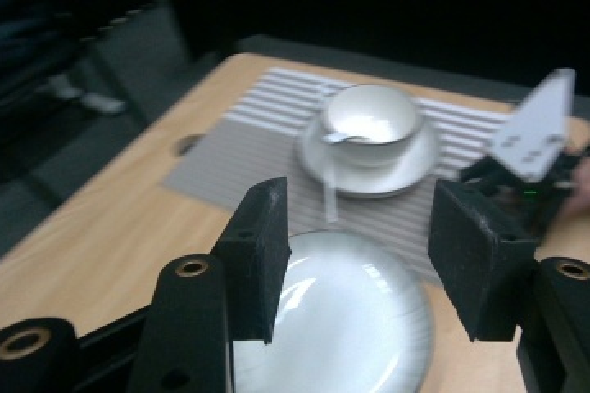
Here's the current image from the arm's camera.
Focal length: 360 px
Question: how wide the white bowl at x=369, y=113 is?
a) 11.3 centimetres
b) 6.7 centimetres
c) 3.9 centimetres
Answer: a)

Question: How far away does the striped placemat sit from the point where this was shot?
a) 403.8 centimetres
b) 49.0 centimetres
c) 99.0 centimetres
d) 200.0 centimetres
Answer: b)

